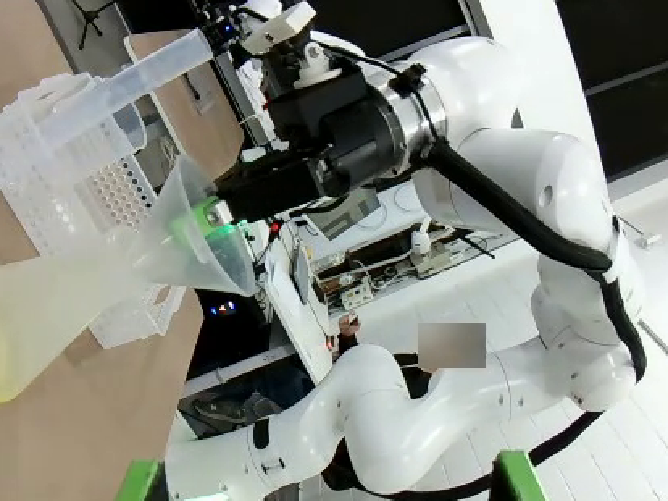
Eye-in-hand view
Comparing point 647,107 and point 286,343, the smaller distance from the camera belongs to point 286,343.
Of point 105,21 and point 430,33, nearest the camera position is point 105,21.
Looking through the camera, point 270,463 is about 2.7 feet away.
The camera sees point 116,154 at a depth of 2.2 feet.
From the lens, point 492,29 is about 14.5 feet away.
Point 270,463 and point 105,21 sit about 14.0 feet from each other.
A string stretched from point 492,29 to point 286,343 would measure 11.4 feet.
